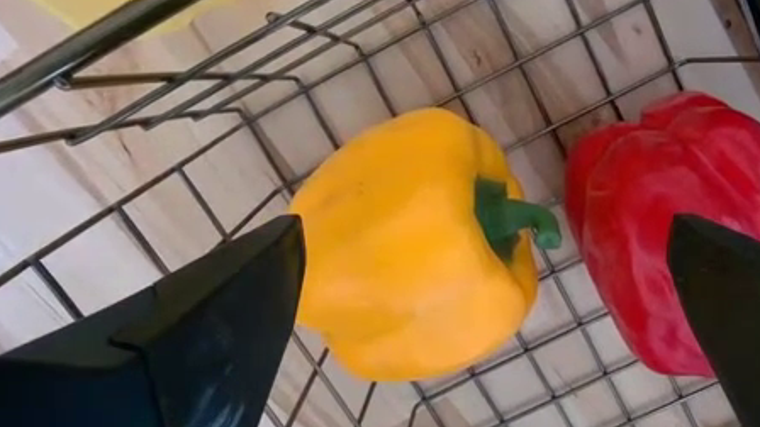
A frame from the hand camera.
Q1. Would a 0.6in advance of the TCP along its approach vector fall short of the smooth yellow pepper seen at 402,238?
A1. Yes.

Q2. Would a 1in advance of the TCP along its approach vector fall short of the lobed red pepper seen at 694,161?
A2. Yes.

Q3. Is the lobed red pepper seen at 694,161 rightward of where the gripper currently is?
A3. Yes.

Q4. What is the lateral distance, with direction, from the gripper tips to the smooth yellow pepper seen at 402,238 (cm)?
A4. Looks like 1.9cm left.

